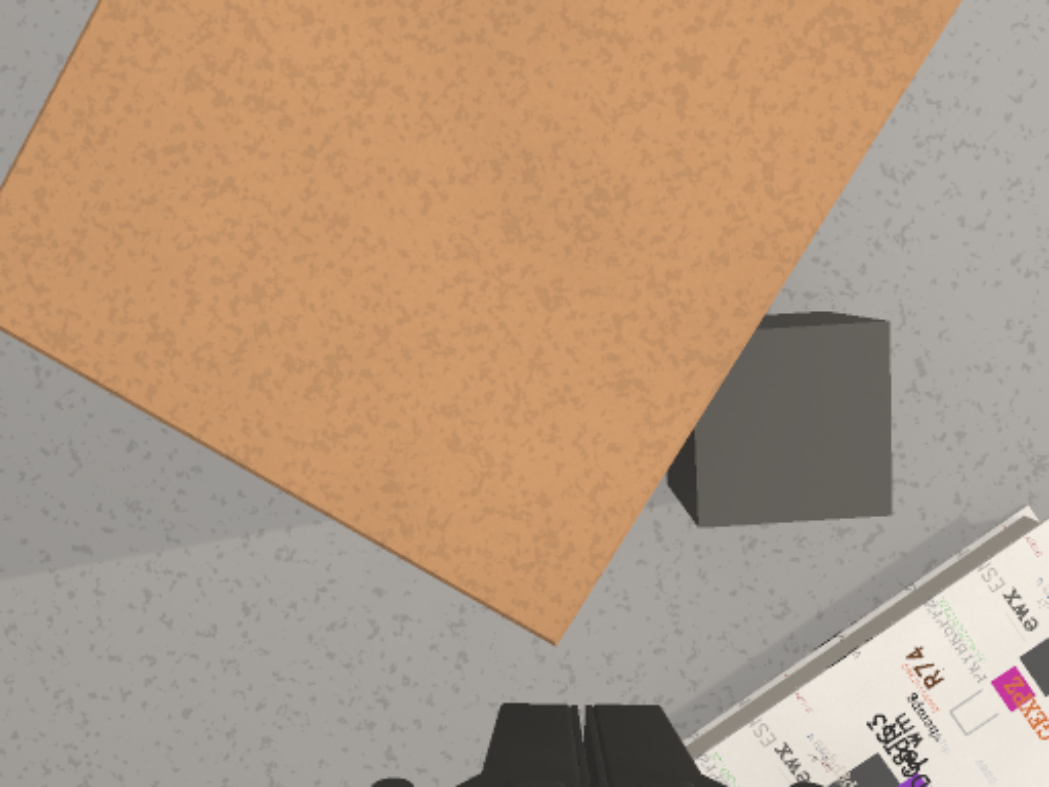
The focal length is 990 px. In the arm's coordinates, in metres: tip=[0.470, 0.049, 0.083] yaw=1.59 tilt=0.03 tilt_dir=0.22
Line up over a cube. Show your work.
Cube: at (795, 427)
Where the gripper would land: (548, 553)
Error right in the image ≈ 0.045 m
Error up in the image ≈ 0.036 m
Image right, in the arm's axes = (cos(yaw), sin(yaw)) = (cos(1.59), sin(1.59)) = (-0.019, 1.000)
Image up, in the arm's axes = (-sin(yaw), cos(yaw)) = (-1.000, -0.019)
Move = error right * image right + error up * image up = 0.045 * (-0.019, 1.000) + 0.036 * (-1.000, -0.019) = (-0.037, 0.044) m
Target = tip + move = (0.470, 0.049) + (-0.037, 0.044) = (0.433, 0.093) m
Length of the move = sqrt((-0.037)^2 + 0.044^2) = 0.057 m
Already lined up (within 0.02 m)? 0.057 >= 0.02, so no
